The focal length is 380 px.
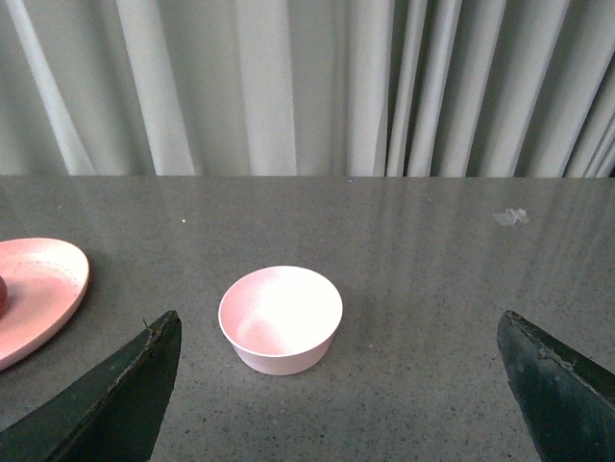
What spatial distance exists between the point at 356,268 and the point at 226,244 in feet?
0.60

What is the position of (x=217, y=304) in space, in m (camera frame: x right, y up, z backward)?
(-0.103, -0.079, -0.438)

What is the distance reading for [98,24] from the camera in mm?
595

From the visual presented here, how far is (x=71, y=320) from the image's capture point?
1.356ft

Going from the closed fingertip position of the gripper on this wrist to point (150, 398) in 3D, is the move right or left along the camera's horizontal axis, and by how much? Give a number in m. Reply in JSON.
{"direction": "left", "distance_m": 0.042}

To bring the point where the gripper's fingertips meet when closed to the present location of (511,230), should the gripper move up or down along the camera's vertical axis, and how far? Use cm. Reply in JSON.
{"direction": "up", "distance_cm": 3.0}

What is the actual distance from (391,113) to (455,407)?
1.553 ft

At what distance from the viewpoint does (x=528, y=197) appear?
25.70 inches

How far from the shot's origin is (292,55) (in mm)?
588

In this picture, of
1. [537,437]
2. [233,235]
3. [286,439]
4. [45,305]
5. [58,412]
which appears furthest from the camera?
[233,235]

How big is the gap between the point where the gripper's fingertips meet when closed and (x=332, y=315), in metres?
0.29

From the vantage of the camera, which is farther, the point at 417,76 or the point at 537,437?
the point at 417,76

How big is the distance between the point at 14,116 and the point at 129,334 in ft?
1.84

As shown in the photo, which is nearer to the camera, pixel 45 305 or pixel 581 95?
pixel 45 305

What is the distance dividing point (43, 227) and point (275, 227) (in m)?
0.35

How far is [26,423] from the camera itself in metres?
0.06

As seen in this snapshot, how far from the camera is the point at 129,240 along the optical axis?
54.4 cm

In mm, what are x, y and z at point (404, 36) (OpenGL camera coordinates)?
(144, 299, -571)

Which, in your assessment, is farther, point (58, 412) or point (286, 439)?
point (286, 439)

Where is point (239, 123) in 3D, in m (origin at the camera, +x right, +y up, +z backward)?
(-0.121, 0.199, -0.680)

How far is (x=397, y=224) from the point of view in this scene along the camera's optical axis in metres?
0.58

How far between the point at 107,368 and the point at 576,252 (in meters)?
0.60

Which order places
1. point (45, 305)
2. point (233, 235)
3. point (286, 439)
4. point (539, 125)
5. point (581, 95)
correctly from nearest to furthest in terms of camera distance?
point (286, 439)
point (45, 305)
point (233, 235)
point (581, 95)
point (539, 125)

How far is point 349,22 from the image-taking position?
0.57 m

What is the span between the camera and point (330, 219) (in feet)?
1.94

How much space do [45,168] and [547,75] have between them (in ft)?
3.06

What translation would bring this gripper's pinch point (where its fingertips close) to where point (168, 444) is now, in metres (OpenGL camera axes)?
(-0.120, -0.145, -0.204)
